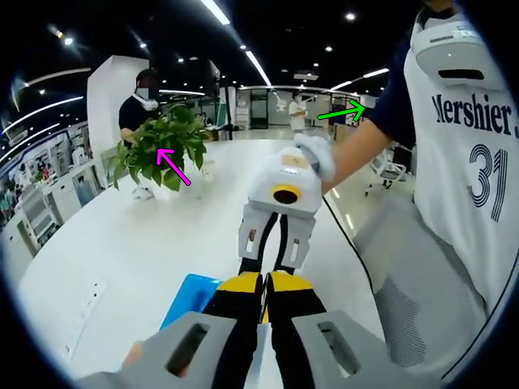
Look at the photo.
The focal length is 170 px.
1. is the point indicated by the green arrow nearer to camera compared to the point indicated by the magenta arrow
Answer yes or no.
no
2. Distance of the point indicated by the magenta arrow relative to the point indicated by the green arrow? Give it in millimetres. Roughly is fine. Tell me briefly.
Approximately 4978 mm.
